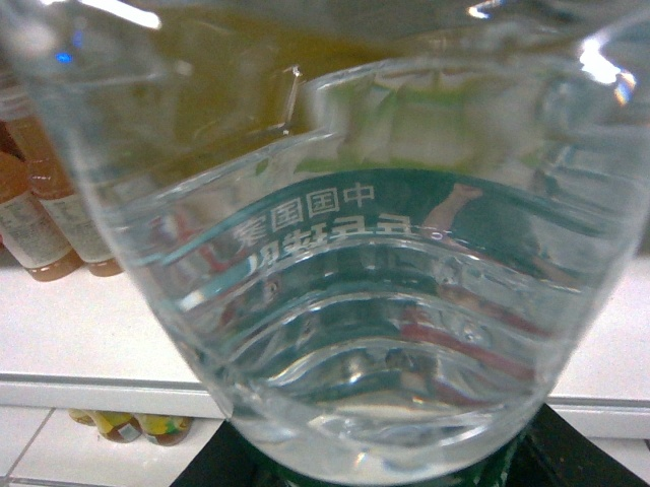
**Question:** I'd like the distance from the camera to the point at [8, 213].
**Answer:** 40.4 cm

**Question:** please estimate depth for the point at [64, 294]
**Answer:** 45.0 cm

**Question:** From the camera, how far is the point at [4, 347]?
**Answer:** 40.1 cm

